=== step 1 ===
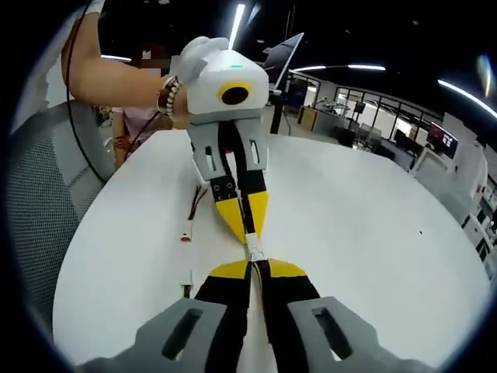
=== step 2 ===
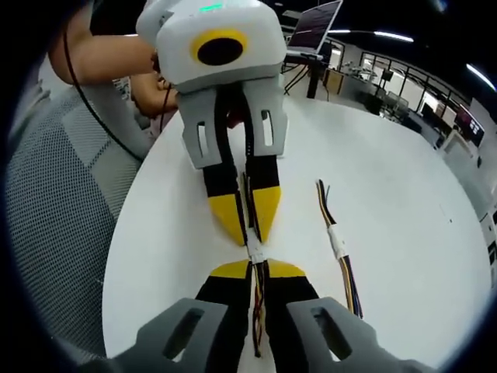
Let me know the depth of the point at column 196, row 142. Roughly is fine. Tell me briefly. About 11 centimeters from the camera.
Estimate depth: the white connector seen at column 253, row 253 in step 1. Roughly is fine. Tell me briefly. Somewhere near 14 centimeters.
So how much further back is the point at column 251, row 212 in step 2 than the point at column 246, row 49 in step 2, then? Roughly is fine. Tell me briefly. Estimated 9 centimeters.
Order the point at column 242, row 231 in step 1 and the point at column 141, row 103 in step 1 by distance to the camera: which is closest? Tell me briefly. The nearer one is the point at column 242, row 231 in step 1.
